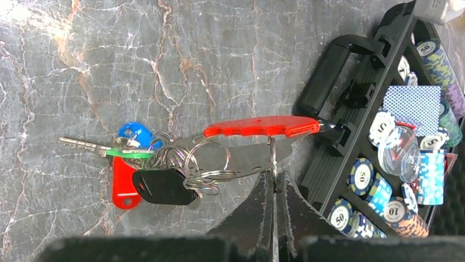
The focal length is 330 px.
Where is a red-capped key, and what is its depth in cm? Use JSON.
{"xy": [125, 197], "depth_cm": 24.8}
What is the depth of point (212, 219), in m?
0.302
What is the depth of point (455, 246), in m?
0.033
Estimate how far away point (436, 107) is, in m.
0.415
